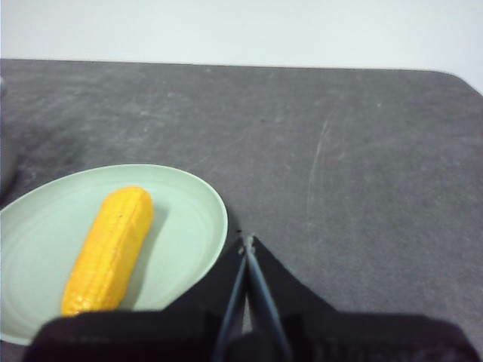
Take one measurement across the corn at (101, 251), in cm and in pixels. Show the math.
Real span ≈ 3.9 cm
Edge pixels: (83, 244), (134, 265)
Apparent span = √((134 - 83)² + (265 - 244)²) = 55 px
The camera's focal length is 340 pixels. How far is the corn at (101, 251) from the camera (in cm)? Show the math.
Distance from the camera = focal length × real span / apparent span = 340 × 3.9 / 55 = 24.1 cm
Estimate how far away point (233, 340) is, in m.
0.082
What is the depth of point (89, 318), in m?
0.056
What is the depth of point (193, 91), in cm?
61.9
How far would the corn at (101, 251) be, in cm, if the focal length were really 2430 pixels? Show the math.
Distance from the camera = focal length × real span / apparent span = 2430 × 3.9 / 55 = 172.3 cm
